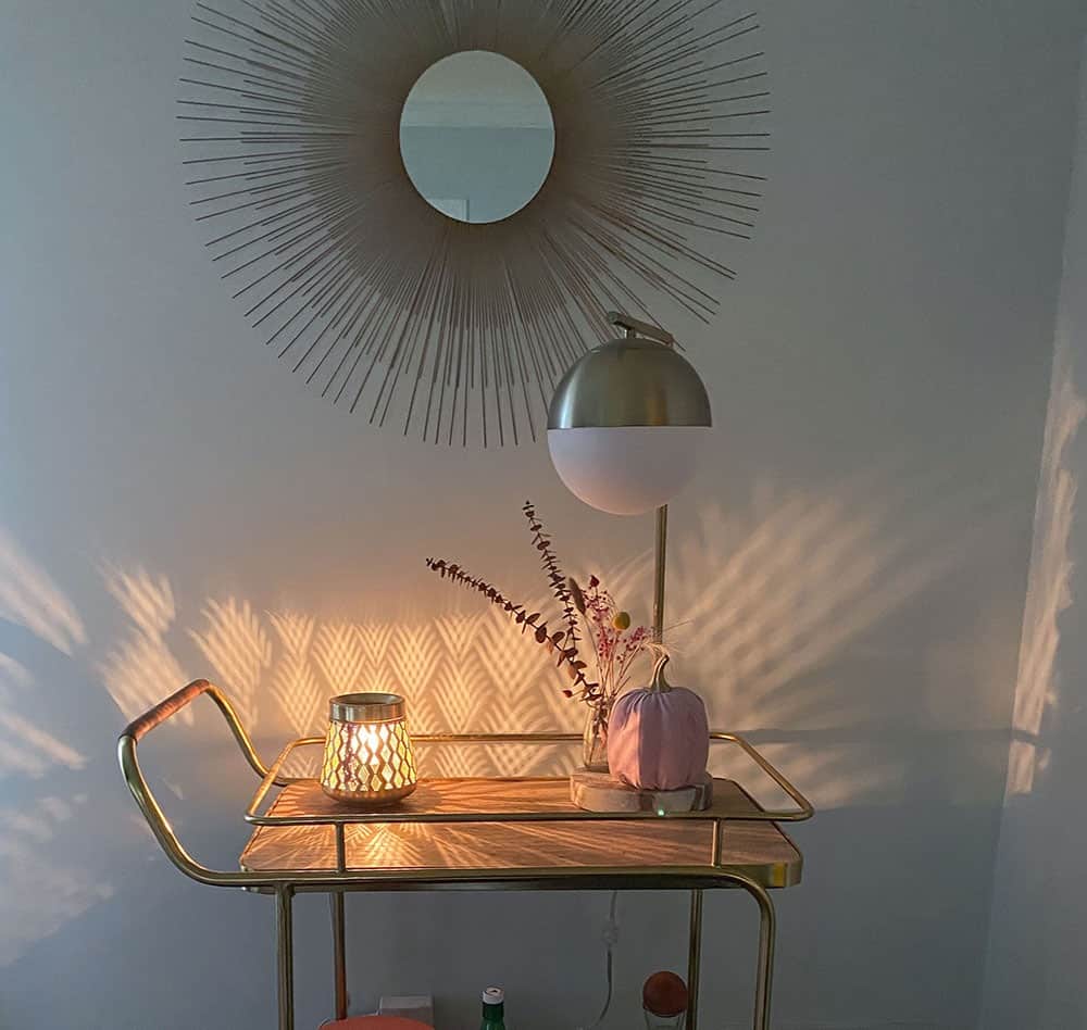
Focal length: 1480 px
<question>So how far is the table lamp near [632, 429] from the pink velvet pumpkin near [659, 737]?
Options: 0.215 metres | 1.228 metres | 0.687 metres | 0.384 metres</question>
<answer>0.384 metres</answer>
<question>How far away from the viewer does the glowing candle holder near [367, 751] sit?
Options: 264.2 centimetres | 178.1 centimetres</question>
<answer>178.1 centimetres</answer>
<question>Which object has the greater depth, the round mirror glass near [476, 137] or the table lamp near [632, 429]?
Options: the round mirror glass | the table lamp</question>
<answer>the round mirror glass</answer>
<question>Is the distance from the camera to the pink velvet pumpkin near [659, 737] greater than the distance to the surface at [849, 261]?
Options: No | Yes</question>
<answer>No</answer>
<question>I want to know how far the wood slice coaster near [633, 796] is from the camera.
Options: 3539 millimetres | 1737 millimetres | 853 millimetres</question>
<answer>1737 millimetres</answer>
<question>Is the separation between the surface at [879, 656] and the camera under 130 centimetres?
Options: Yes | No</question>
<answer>No</answer>
